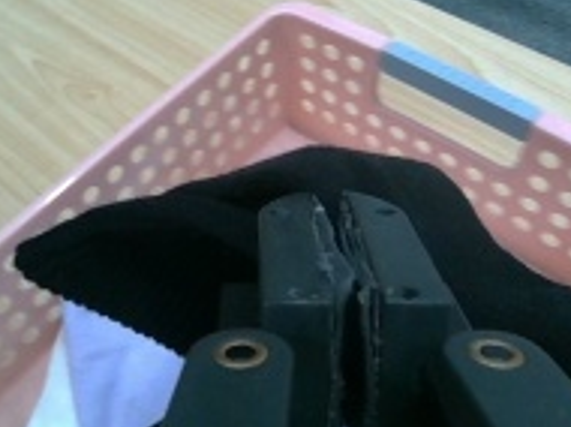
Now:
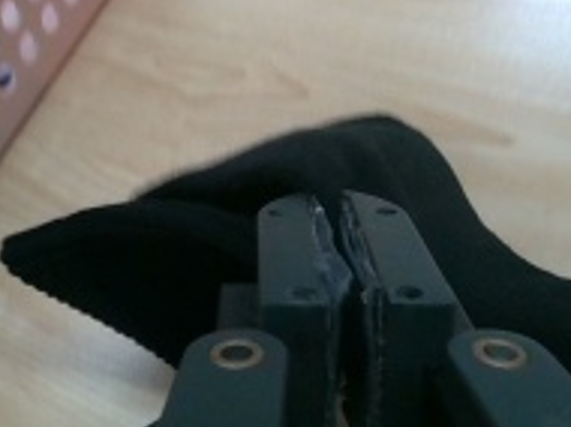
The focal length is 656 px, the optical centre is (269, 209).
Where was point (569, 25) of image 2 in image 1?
out of view
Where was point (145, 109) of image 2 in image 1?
out of view
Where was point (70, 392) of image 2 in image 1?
out of view
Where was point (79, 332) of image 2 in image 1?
out of view
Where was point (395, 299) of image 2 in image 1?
on the gripper
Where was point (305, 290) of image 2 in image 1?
on the gripper
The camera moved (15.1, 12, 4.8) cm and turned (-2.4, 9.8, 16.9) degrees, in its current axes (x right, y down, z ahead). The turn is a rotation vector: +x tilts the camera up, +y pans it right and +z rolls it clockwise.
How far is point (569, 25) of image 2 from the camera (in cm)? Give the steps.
In image 1: out of view, so can't triangulate
Estimated depth ≈ 23.6 cm
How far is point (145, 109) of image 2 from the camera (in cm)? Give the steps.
In image 1: out of view, so can't triangulate
Estimated depth ≈ 23.9 cm
